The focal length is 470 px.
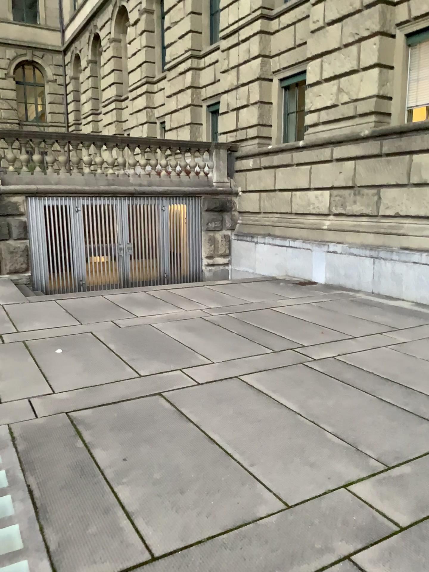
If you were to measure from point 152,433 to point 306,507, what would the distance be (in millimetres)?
1169

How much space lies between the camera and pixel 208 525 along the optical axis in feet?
7.44

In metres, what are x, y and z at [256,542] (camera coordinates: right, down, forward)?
(0.20, 1.19, 2.15)

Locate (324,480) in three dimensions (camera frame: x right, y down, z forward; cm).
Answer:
(61, 112, 263)

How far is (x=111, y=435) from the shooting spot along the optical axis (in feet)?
10.3

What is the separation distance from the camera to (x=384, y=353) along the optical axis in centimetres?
477

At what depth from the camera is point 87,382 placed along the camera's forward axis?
4.02 meters

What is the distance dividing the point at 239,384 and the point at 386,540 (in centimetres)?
198

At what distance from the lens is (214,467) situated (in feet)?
9.07

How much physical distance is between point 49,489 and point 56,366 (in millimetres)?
1958

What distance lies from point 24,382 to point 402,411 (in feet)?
9.92

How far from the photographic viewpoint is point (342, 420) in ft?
11.0

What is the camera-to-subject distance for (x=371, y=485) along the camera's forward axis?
259 cm

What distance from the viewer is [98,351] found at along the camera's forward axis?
4820 mm

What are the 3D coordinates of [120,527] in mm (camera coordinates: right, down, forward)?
(-441, 1174, 2248)

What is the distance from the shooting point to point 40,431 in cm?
315
